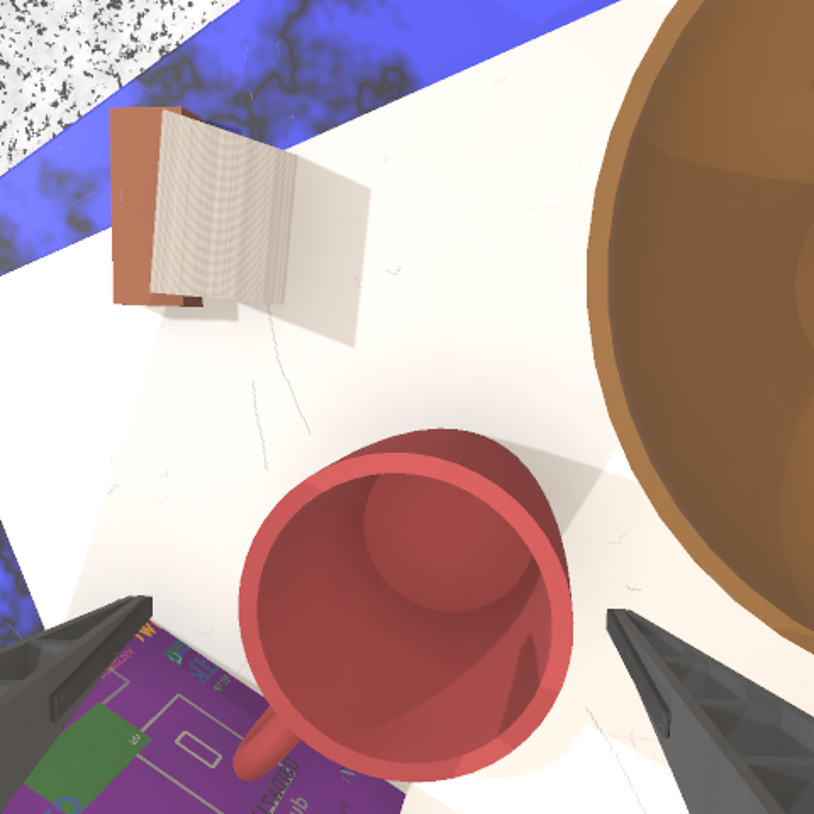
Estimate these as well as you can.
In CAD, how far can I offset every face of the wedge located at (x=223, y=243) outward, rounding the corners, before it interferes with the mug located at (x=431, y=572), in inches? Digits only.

2.4

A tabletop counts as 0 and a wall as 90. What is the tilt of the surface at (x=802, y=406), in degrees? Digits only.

35

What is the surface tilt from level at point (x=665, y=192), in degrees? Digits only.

51

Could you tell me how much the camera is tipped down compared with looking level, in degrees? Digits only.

77

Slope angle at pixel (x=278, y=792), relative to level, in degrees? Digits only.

90

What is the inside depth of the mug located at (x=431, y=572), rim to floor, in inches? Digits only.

3.3

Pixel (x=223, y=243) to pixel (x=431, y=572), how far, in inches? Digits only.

5.1

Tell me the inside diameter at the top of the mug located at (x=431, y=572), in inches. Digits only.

2.8

